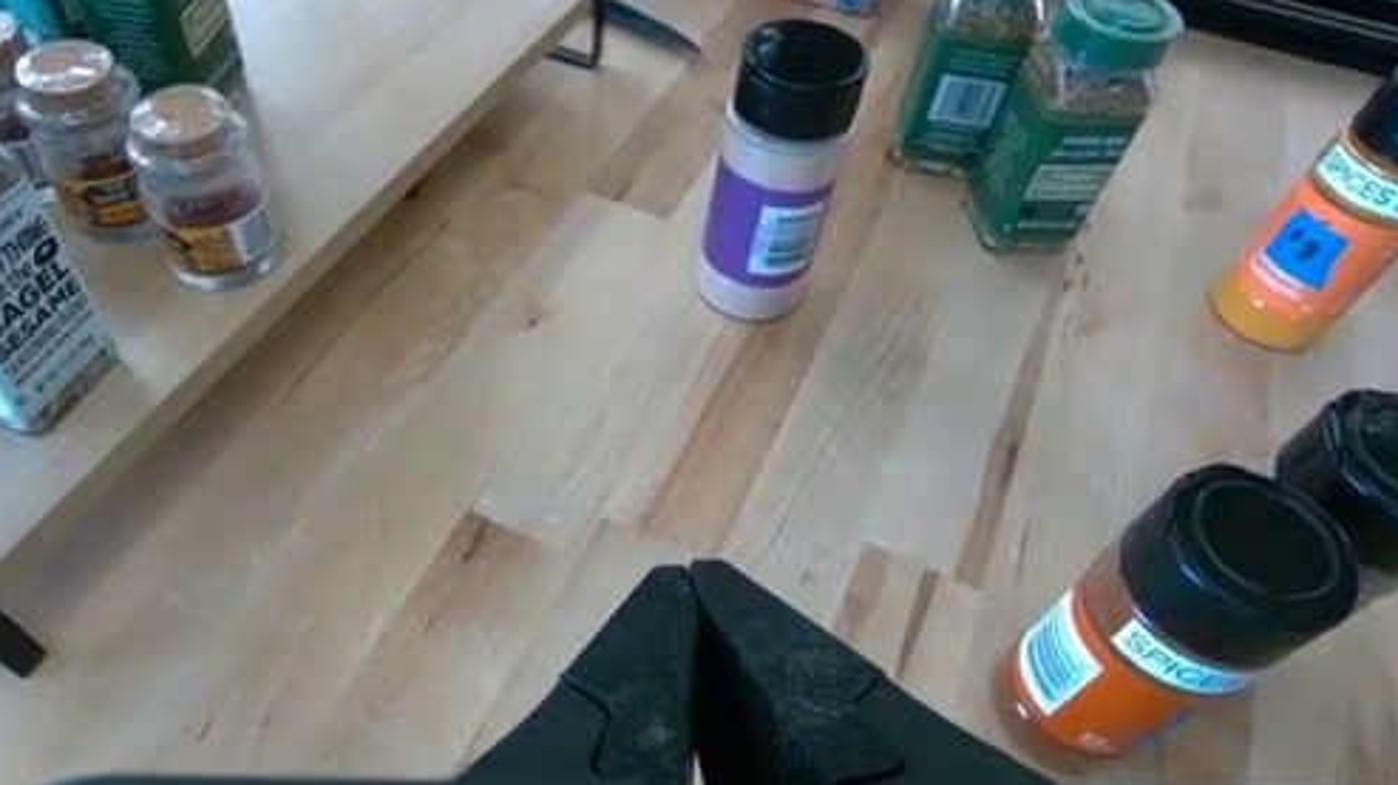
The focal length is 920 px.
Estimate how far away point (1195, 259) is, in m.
0.437
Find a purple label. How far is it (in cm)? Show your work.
Position in the image: (761, 239)
Edge pixels: (710, 218), (815, 240)
Span in the image = sqrt((815 - 710)^2 + (240 - 218)^2) = 107 px
Physical span: about 4.3 cm
Distance from the camera = focal length * physical span / span in the image = 920 * 4.3 / 107 = 37.0 cm
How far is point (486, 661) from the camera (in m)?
0.298
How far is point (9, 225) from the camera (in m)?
0.246
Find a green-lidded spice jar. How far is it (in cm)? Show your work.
Position in the image: (1081, 97)
Edge pixels: (1013, 92), (1127, 149)
Span in the image = sqrt((1127 - 1013)^2 + (149 - 92)^2) = 127 px
Physical span: about 5.2 cm
Distance from the camera = focal length * physical span / span in the image = 920 * 5.2 / 127 = 37.7 cm
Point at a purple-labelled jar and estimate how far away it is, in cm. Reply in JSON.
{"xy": [792, 111], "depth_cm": 31.7}
